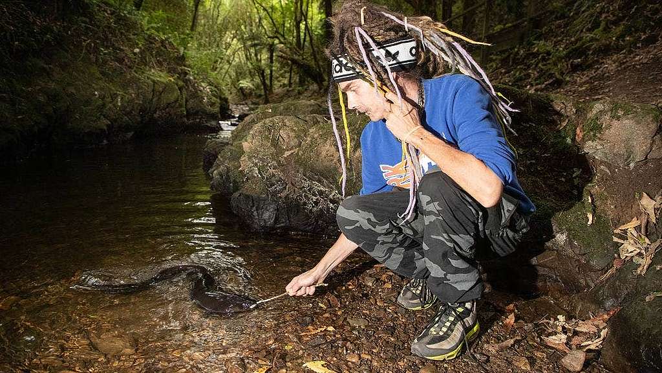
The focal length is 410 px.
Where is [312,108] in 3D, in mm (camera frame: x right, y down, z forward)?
(-290, -1228, 6516)

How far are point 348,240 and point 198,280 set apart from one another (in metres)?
1.15

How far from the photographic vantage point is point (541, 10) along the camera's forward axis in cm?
1030

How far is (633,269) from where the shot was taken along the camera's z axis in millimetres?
2406

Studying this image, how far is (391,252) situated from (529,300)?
103 cm

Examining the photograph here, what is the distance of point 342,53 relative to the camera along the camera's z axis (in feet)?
6.92

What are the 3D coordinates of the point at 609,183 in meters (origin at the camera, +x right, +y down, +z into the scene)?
(2.01, -0.02, 2.98)

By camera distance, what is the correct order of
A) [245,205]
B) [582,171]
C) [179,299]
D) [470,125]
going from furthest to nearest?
1. [245,205]
2. [582,171]
3. [179,299]
4. [470,125]

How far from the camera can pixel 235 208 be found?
4.67m

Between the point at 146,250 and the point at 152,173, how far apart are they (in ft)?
11.7

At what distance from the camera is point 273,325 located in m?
2.38

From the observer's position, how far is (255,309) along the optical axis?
256cm

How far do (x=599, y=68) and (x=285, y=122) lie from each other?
19.0 feet

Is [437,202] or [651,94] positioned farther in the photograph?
[651,94]

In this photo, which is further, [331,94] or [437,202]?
[331,94]

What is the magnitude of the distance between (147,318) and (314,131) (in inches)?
107

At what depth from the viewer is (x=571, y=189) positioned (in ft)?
10.3

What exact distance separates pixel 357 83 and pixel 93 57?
10.6m

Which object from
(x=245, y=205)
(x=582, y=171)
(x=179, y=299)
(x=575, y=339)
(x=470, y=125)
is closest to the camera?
(x=470, y=125)

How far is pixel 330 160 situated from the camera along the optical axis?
4.29m

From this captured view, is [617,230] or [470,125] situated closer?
[470,125]

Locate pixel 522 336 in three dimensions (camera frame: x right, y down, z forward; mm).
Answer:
(1053, 825, 2279)

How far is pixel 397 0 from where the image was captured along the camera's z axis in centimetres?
1323
